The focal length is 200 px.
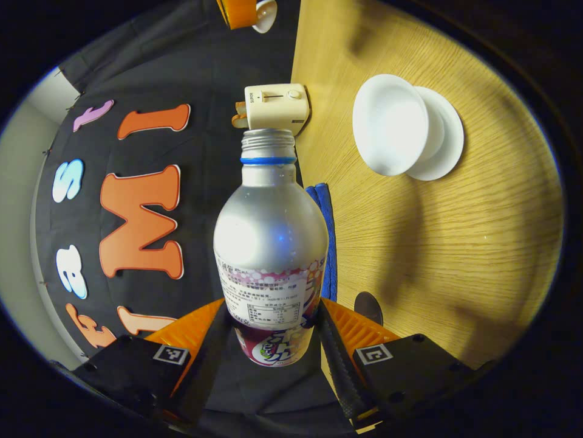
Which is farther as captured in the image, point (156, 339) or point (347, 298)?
point (347, 298)

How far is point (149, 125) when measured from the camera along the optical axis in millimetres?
424

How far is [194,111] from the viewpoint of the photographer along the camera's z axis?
0.454 metres

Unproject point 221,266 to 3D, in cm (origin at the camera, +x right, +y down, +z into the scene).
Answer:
(-3.5, 2.8, 9.3)

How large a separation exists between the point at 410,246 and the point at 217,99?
2.070 ft

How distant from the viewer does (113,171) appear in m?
0.417

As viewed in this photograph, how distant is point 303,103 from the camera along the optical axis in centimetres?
37.5

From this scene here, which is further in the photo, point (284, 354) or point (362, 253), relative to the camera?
point (362, 253)

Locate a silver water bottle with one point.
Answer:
(269, 237)

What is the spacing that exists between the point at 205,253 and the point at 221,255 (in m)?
0.469

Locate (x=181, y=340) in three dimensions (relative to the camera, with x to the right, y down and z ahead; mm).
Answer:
(-57, 75, 73)

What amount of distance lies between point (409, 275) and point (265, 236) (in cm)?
17.8

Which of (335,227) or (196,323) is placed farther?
(335,227)

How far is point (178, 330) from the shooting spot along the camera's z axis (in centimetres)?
8.2

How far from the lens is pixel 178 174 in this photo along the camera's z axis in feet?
1.586

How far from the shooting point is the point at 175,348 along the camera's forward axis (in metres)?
0.061

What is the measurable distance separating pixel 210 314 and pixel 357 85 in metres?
0.335

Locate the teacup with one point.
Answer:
(390, 124)

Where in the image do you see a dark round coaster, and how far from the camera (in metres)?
[368,307], 0.248 metres

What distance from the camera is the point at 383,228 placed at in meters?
0.227
